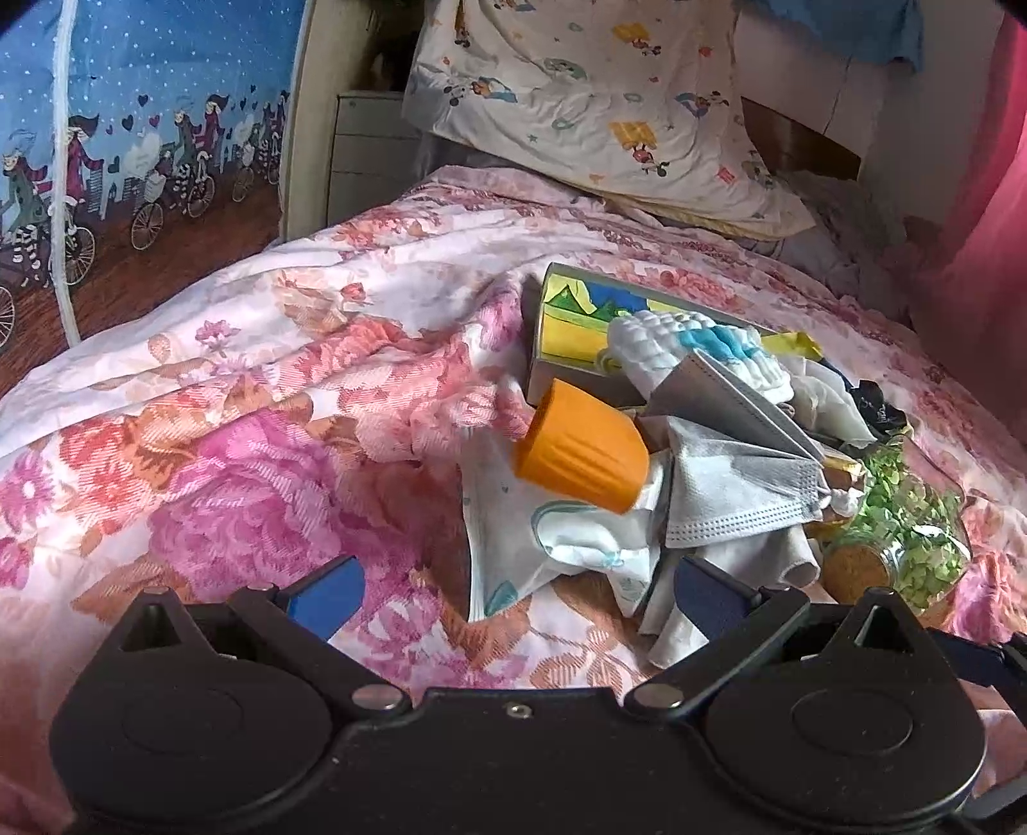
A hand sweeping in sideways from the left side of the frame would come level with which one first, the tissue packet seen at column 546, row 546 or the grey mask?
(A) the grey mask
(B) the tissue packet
(B) the tissue packet

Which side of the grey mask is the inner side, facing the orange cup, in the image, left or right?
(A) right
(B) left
(B) left

